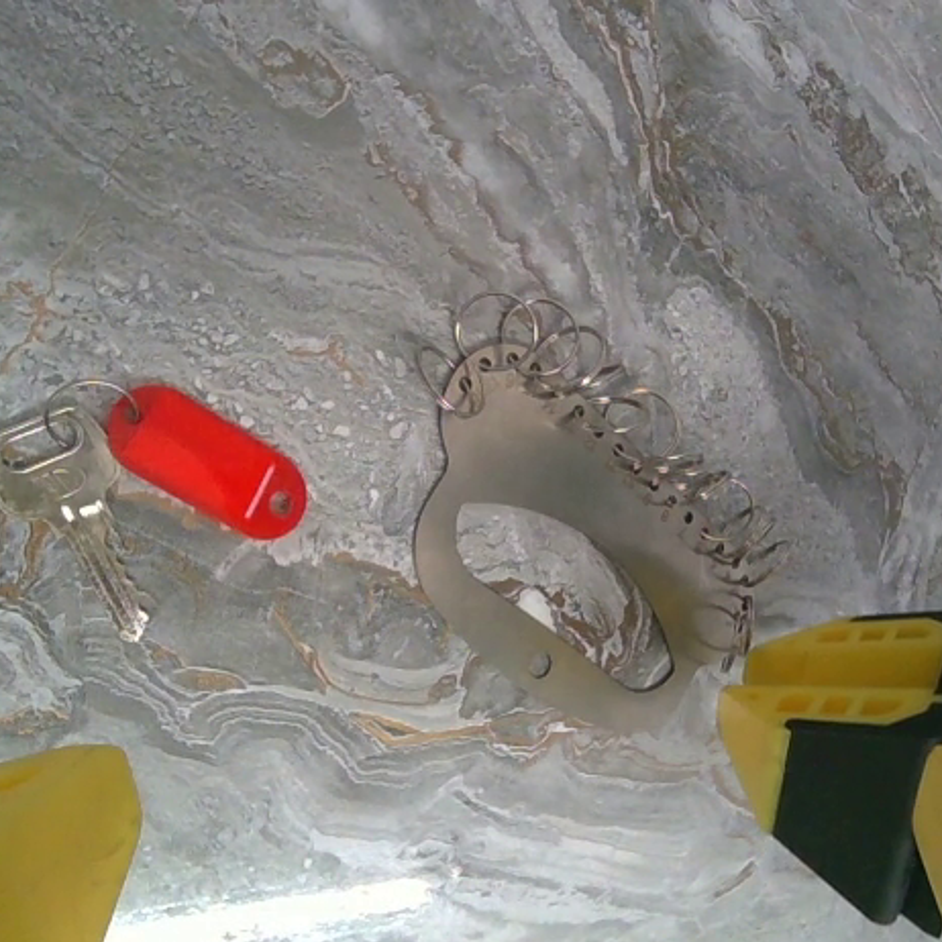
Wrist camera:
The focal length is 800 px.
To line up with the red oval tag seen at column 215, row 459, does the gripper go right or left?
left
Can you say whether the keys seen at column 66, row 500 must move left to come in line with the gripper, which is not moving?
no
